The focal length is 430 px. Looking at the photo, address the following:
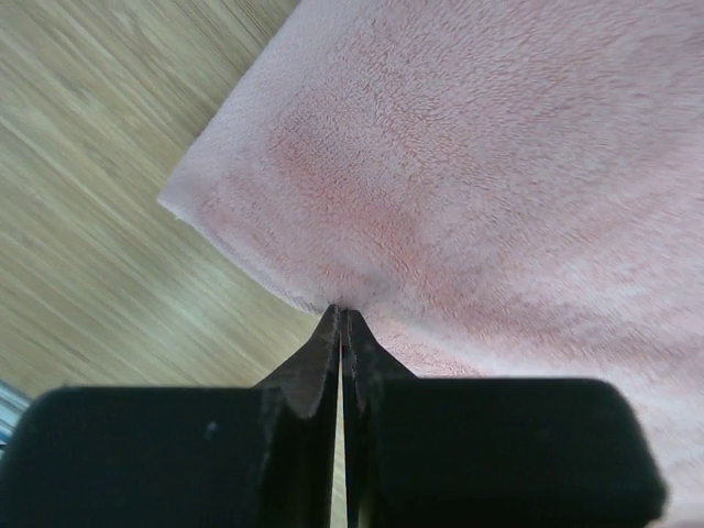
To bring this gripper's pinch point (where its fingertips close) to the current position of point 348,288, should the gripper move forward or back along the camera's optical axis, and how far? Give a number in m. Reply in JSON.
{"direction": "forward", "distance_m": 0.023}

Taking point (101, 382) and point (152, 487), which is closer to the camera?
point (152, 487)

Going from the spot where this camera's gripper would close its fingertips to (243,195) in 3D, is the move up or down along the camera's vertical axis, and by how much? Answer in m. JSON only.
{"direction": "up", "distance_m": 0.044}

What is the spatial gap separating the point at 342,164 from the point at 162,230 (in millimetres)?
84

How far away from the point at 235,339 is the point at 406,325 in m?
0.084

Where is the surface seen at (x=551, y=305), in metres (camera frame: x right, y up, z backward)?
(0.074, -0.014, -0.160)

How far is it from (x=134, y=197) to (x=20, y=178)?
5.1 centimetres

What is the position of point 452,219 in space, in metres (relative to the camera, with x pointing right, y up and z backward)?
(0.034, 0.016, -0.147)

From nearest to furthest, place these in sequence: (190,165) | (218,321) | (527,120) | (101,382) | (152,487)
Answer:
(152,487), (527,120), (190,165), (218,321), (101,382)

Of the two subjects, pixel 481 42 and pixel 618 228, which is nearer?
pixel 481 42

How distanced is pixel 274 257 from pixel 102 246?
8.1cm

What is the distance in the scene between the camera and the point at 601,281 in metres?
0.151

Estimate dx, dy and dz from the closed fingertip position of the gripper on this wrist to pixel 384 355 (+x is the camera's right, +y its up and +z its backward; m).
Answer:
(0.011, -0.003, 0.049)

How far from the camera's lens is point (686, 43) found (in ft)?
0.350

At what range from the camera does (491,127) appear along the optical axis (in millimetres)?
127

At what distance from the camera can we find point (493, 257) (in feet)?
0.502

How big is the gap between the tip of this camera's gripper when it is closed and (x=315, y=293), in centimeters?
3.0

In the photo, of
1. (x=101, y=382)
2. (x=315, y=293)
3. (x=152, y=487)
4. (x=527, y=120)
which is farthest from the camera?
(x=101, y=382)

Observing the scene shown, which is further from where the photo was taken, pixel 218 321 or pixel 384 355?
pixel 218 321

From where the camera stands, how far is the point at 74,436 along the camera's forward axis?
0.105 ft

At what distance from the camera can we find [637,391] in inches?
6.90

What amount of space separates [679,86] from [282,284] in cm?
14.2

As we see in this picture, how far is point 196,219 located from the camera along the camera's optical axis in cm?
16.6

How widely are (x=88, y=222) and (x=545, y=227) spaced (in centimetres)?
18.0

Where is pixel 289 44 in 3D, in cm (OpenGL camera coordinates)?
(-1.8, 6.4, -12.4)

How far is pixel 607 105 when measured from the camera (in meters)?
0.118

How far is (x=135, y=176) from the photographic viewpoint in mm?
163
